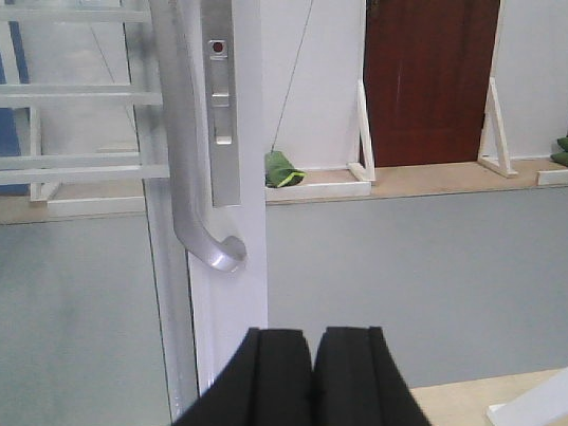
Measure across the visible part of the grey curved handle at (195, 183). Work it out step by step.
Real span ≈ 21.7 cm
Edges: (153, 28), (218, 269)
Apparent span = √((218 - 153)² + (269 - 28)²) = 250 px
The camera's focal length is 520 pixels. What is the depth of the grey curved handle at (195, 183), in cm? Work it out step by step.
Depth = focal length × real span / apparent span = 520 × 21.7 / 250 = 45.1 cm
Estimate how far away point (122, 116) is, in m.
0.46
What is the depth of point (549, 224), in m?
2.68
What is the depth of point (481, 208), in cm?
285.1
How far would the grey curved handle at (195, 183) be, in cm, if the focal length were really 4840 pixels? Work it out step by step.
Depth = focal length × real span / apparent span = 4840 × 21.7 / 250 = 420.1 cm
